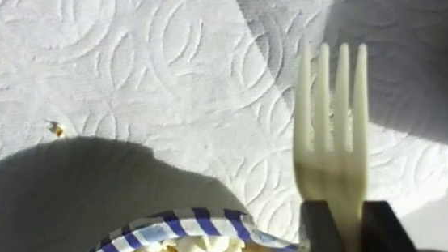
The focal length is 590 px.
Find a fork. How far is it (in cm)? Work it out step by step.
Pixel: (329, 147)
Edges: (297, 183), (367, 180)
Apparent span = sqrt((367 - 297)**2 + (183 - 180)**2) = 70 px
Physical span ~ 2.1 cm
Depth = focal length * physical span / apparent span = 590 * 2.1 / 70 = 17.7 cm
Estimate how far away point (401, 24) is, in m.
0.255
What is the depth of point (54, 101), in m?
0.264
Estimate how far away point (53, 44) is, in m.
0.251
